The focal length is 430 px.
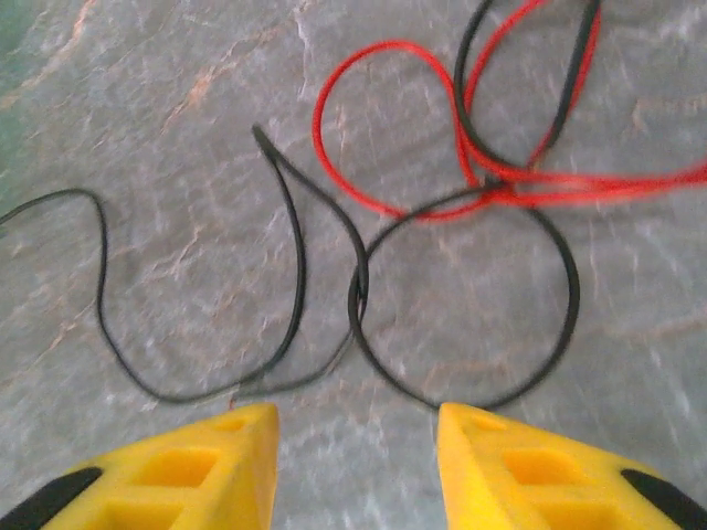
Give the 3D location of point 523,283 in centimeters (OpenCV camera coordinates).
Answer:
(5.8, 0.8, 15.0)

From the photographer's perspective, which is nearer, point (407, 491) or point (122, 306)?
point (407, 491)

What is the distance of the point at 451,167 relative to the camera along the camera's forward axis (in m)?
0.164

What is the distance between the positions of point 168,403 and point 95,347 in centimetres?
5.9

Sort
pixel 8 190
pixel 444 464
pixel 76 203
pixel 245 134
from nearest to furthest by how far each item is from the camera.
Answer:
pixel 444 464 < pixel 245 134 < pixel 76 203 < pixel 8 190

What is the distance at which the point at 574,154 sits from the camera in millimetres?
148

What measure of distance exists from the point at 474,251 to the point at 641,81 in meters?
0.078

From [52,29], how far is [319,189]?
226 millimetres

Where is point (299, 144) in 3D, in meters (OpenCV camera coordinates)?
(-0.026, -0.052, 0.191)

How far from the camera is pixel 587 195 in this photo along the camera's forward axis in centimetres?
14.5

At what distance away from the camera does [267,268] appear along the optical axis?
0.628 feet

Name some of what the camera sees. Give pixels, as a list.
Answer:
- black cable [299,261]
- red cable [319,127]

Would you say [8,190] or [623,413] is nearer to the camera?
[623,413]

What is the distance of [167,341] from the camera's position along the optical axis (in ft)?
0.689

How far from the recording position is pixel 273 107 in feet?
0.650

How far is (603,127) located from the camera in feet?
0.475

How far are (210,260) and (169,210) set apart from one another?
0.124 ft

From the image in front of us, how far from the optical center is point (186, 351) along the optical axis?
205mm
